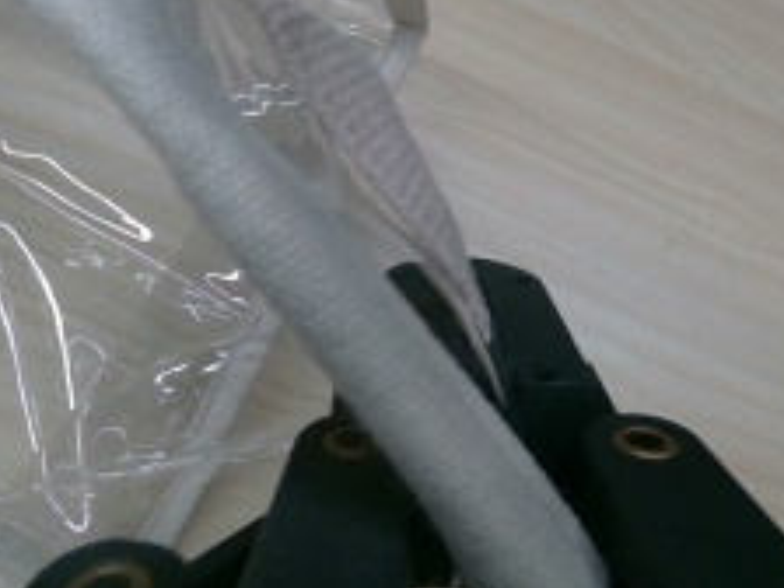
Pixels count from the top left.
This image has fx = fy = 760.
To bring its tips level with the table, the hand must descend 135 millimeters.
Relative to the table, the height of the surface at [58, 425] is 0 millimeters.
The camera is 243 millimeters above the table.
